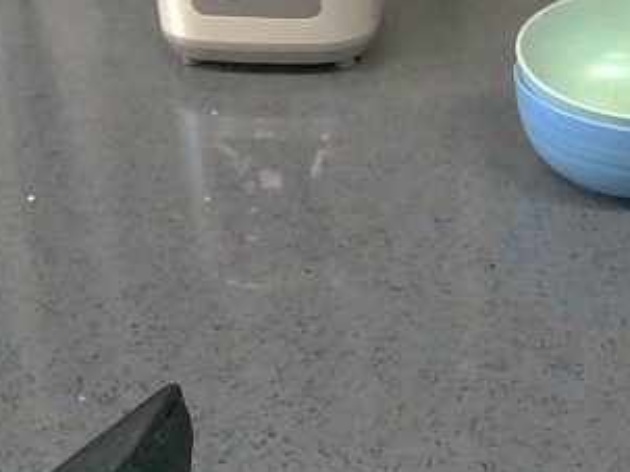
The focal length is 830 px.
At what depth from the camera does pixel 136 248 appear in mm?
409

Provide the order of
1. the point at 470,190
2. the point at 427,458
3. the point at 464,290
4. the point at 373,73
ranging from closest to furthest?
the point at 427,458 < the point at 464,290 < the point at 470,190 < the point at 373,73

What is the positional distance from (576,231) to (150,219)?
21.2 cm

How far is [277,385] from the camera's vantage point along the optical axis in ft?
1.053

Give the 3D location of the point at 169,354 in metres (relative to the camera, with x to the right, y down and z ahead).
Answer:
(-0.056, 0.047, 0.341)

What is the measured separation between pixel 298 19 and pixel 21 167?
196mm

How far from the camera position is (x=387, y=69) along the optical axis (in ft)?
1.942

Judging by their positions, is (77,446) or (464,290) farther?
(464,290)

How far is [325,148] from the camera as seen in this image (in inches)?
19.30

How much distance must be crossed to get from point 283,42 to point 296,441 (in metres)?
0.339

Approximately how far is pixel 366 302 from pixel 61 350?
0.407 ft

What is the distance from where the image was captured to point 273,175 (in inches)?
18.34

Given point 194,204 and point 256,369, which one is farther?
point 194,204

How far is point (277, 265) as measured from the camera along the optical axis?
39.0 cm

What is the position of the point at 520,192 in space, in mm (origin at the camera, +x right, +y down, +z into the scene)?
(110, -23, 436)

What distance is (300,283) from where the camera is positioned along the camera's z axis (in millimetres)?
378

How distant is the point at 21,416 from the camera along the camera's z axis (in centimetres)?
31.7

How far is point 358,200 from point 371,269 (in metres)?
0.063

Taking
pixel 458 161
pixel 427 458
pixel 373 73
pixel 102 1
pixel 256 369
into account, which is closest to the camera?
pixel 427 458

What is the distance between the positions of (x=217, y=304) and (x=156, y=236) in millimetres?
66

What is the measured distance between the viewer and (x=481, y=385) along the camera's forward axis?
313 millimetres

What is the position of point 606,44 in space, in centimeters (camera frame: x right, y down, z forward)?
(17.1, -11.3, 46.9)
